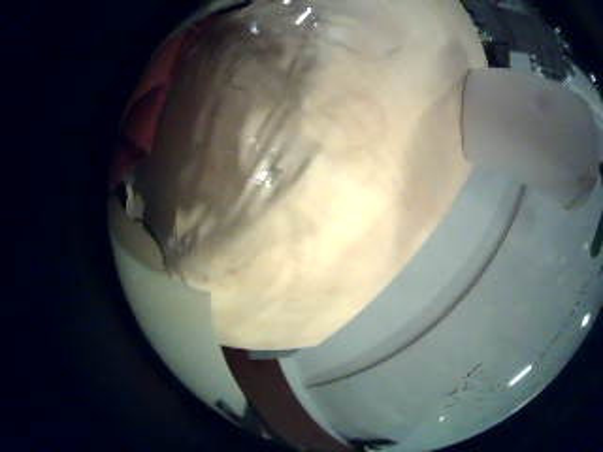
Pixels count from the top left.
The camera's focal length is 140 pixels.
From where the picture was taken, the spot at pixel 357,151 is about 98 mm away.
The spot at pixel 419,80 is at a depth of 96 mm.
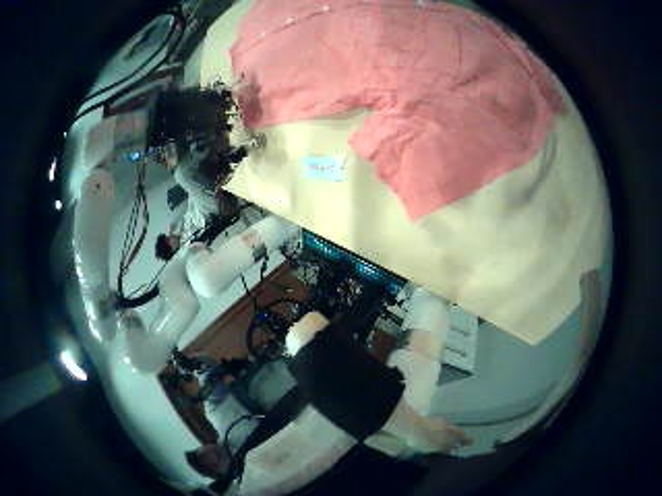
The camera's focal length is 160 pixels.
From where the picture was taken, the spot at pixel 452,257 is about 204 mm away.
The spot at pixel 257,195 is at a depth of 431 mm.
